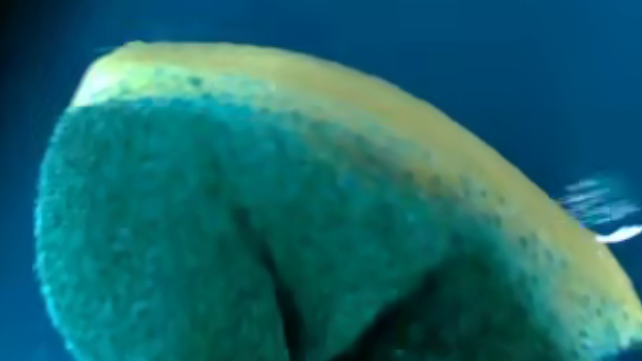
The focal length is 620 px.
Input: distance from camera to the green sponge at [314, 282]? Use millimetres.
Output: 67 millimetres
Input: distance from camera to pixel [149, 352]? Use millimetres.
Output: 68 millimetres
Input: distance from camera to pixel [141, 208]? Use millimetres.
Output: 66 millimetres
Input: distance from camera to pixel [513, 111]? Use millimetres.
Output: 135 millimetres
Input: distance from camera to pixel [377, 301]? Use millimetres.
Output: 67 millimetres
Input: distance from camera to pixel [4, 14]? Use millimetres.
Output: 112 millimetres
